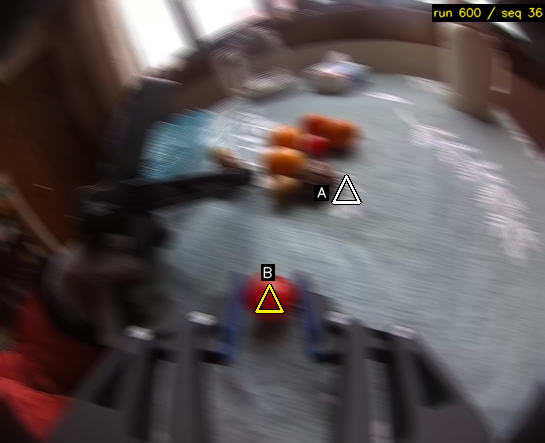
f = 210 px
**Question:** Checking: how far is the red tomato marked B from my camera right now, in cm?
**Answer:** About 10.9cm.

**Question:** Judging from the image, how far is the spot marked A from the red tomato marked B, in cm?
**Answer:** About 13.1cm.

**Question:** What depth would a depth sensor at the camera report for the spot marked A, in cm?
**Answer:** About 18.9cm.

